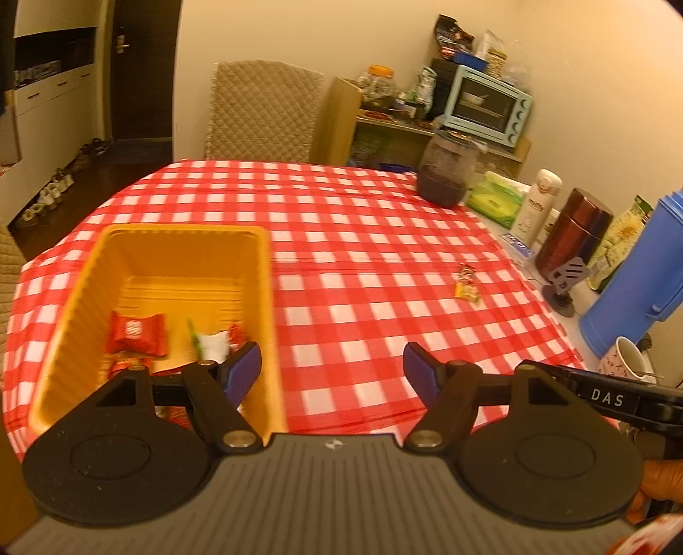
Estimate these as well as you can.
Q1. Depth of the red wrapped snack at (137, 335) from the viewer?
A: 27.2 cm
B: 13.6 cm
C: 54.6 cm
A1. A

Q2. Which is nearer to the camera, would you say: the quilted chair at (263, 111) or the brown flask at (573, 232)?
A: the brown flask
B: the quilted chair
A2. A

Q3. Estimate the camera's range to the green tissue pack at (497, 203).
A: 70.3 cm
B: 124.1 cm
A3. A

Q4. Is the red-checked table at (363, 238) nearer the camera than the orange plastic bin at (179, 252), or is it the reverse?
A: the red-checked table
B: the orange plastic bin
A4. B

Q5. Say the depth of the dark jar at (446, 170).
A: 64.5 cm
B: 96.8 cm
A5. A

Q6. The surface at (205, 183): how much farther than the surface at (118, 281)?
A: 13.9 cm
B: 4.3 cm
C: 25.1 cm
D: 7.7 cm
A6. C

